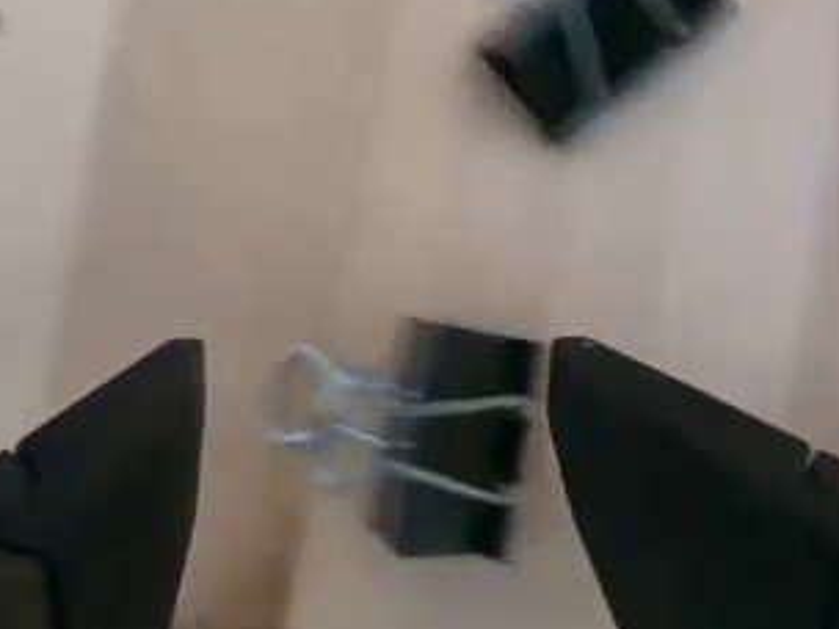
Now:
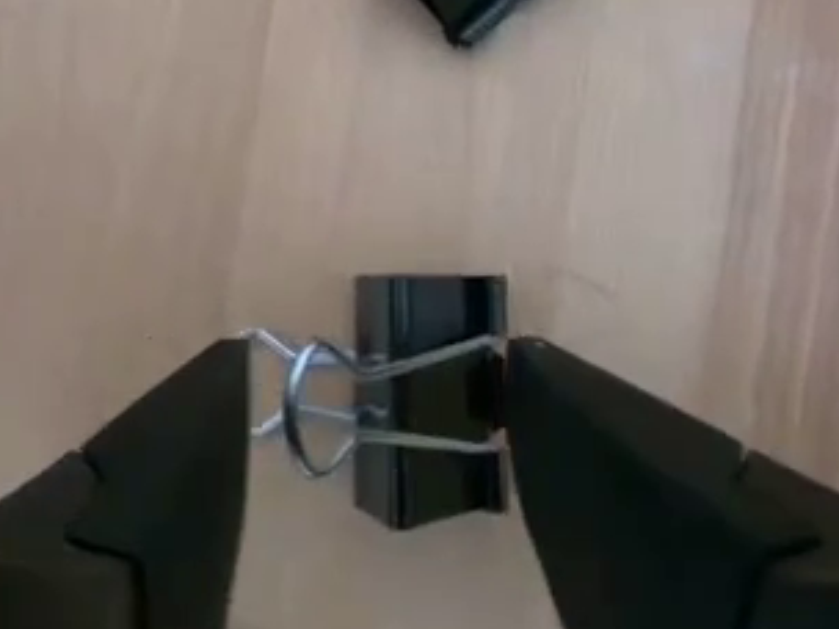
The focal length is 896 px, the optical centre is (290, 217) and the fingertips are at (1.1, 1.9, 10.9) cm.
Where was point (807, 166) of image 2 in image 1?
out of view
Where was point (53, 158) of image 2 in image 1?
[169, 221]
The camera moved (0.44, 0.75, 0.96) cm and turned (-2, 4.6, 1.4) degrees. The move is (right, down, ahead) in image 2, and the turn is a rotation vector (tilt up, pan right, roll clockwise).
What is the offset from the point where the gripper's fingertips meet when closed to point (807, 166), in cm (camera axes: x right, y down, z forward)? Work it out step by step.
In image 1: out of view, so can't triangulate
Depth ≈ 12.5 cm
Right of the camera = (x − centre x) × depth / focal length = (807 − 290) × 12.5 / 896 = 7.2 cm
Down from the camera = (y − centre y) × depth / focal length = (166 − 217) × 12.5 / 896 = -0.7 cm
Offset = (right, down, depth) − fingertips = (7.2, -0.7, 12.5) − (1.1, 1.9, 10.9) = (6.1, -2.6, 1.6) cm
Would the fingertips close on that exact spot? no
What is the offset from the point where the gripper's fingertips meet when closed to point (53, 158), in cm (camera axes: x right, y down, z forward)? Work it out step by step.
In image 1: (169, 221)
Lens distortion: small
Without the rotation = (169, 221) rotated by (2, -4.6, -1.4) degrees = (94, 193)
Shift in x = 94 − 53 = 41 px
Pixels from centre = 94 − 290 = -196 px
Depth = (focal length × move right − pixels from centre × move ahead) / shift = (896 × 0.44 − (-196) × 0.96) / 41 = (394.24 − (-188.16)) / 41 = 582.4 / 41 = 14.2 cm
Right of the camera = (x − centre x) × depth / focal length = (53 − 290) × 14.2 / 896 = -3.8 cm
Down from the camera = (y − centre y) × depth / focal length = (158 − 217) × 14.2 / 896 = -0.9 cm
Offset = (right, down, depth) − fingertips = (-3.8, -0.9, 14.2) − (1.1, 1.9, 10.9) = (-4.9, -2.8, 3.3) cm
Would the fingertips close on that exact spot? no
